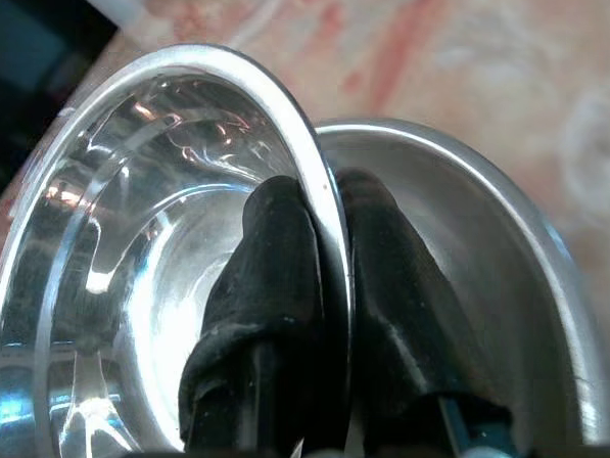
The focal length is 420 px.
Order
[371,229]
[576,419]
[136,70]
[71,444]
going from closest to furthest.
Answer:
[371,229], [576,419], [136,70], [71,444]

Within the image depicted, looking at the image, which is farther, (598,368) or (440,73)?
(440,73)

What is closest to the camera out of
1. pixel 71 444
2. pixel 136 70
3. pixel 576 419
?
pixel 576 419

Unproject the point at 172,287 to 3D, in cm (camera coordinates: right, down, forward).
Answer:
(-4.8, 2.1, 15.1)

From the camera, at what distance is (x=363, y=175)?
0.079 m

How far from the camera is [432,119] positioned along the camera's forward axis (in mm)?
182

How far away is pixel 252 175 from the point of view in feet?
0.423

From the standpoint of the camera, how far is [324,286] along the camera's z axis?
0.216 ft

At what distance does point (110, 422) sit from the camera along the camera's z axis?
14.6cm

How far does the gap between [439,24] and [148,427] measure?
8.64 inches

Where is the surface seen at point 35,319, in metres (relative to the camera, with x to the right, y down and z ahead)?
(-0.100, 0.033, 0.153)

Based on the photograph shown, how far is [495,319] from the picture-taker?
0.119m

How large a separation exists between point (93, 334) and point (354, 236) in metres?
0.132

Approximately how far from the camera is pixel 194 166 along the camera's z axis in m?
0.140

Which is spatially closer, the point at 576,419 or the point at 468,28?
the point at 576,419

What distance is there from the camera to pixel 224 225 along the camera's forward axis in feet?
0.461

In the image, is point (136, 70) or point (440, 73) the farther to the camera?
point (440, 73)

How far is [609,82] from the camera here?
0.143 meters

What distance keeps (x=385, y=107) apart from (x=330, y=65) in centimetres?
5.8

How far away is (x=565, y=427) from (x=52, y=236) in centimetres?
16.8

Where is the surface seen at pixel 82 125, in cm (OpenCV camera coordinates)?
(-7.3, -3.4, 13.5)

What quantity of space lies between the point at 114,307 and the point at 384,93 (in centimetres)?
15.6
